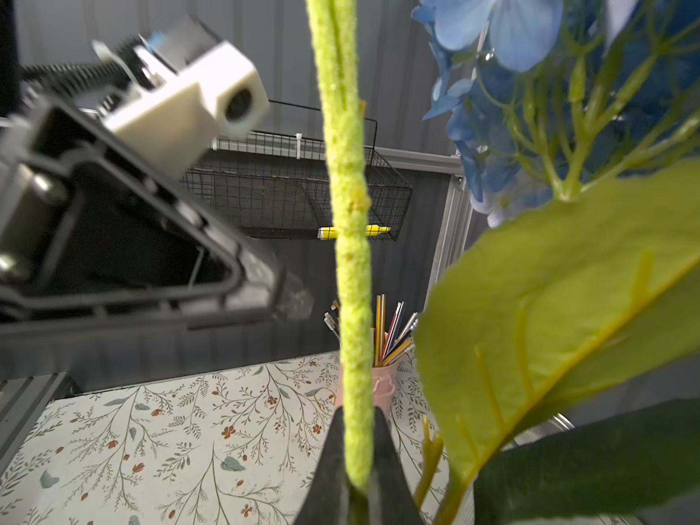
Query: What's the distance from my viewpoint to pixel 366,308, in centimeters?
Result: 5.9
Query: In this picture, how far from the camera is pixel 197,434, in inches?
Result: 16.9
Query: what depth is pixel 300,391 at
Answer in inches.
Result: 20.3
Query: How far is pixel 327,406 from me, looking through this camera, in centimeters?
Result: 48.9
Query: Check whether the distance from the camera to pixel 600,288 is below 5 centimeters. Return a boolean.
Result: False
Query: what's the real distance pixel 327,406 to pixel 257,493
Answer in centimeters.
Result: 15.0
